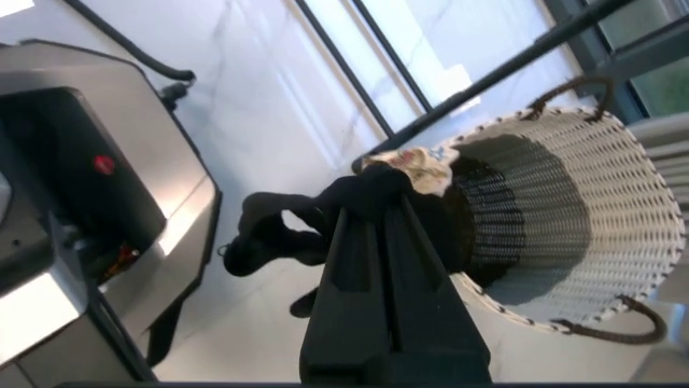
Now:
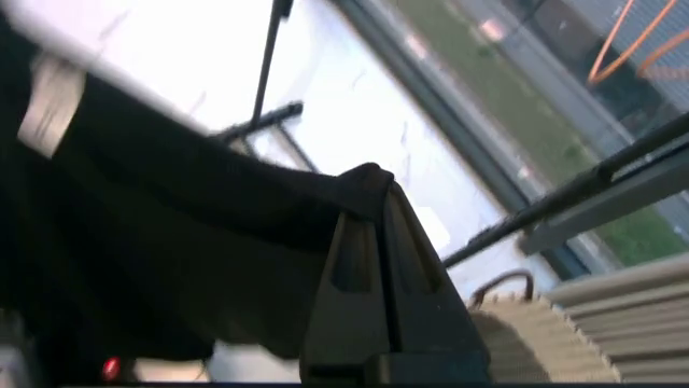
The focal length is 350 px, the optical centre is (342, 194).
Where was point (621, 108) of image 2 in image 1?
out of view
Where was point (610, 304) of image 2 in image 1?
[672, 148]
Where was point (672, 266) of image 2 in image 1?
out of view
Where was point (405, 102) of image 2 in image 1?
out of view
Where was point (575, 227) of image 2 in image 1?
[656, 57]
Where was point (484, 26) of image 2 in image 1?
out of view
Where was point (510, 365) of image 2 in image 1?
[545, 201]
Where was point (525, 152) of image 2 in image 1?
out of view
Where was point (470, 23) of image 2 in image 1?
out of view
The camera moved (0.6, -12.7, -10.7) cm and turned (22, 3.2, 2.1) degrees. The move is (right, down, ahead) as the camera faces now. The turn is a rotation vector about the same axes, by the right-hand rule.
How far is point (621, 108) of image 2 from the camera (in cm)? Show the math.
Same point in image 1: out of view, so can't triangulate
Depth ≈ 106.3 cm
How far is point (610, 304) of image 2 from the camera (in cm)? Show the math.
Same point in image 1: (672, 148)
Lens distortion: too large to triangulate
Depth ≈ 103.1 cm
